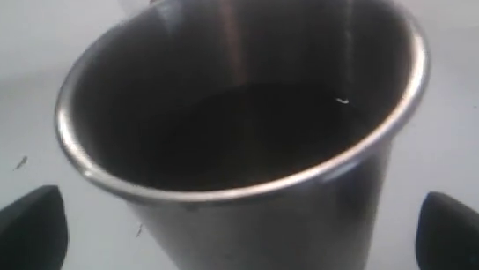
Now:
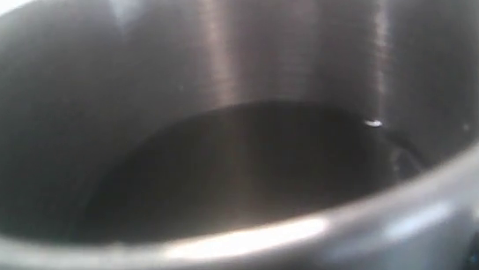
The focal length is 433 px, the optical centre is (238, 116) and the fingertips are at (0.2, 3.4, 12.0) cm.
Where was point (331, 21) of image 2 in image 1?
[314, 30]
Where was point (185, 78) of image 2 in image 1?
[211, 67]
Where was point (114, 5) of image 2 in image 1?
[164, 21]
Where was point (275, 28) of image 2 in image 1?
[277, 33]
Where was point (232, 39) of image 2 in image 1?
[246, 39]
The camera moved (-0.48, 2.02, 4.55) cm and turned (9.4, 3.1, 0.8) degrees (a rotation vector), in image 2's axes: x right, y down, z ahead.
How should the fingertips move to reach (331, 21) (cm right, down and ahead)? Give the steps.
In image 1: (314, 30)
Lens distortion: small
Corrected for the turn = (314, 30) rotated by (-9.4, -3.1, -0.8) degrees = (288, 102)
Disparity in y = 102 − 21 = 81 px
Pixels from centre = 102 − 116 = -14 px
Depth = (focal length × move down − pixels from centre × move ahead) ÷ disparity = (433 × 2.02 − (-14) × 4.55) ÷ 81 = (874.66 − (-63.7)) ÷ 81 = 938.36 ÷ 81 = 11.6 cm
Right of the camera = (x − centre x) × depth ÷ focal length = (331 − 238) × 11.6 ÷ 433 = 2.5 cm
Down from the camera = (y − centre y) × depth ÷ focal length = (21 − 116) × 11.6 ÷ 433 = -2.5 cm
Offset = (right, down, depth) − fingertips = (2.5, -2.5, 11.6) − (0.2, 3.4, 12.0) = (2.3, -5.9, -0.4) cm
Between the fingers? no
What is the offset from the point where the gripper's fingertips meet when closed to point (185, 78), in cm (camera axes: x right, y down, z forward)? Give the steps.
In image 1: (211, 67)
Lens distortion: small
Corrected for the turn = (211, 67) rotated by (-9.4, -3.1, -0.8) degrees = (187, 139)
Disparity in y = 139 − 78 = 61 px
Pixels from centre = 139 − 116 = 23 px
Depth = (focal length × move down − pixels from centre × move ahead) ÷ disparity = (433 × 2.02 − 23 × 4.55) ÷ 61 = (874.66 − 104.65) ÷ 61 = 770.01 ÷ 61 = 12.6 cm
Right of the camera = (x − centre x) × depth ÷ focal length = (185 − 238) × 12.6 ÷ 433 = -1.5 cm
Down from the camera = (y − centre y) × depth ÷ focal length = (78 − 116) × 12.6 ÷ 433 = -1.1 cm
Offset = (right, down, depth) − fingertips = (-1.5, -1.1, 12.6) − (0.2, 3.4, 12.0) = (-1.7, -4.5, 0.6) cm
Between the fingers? no
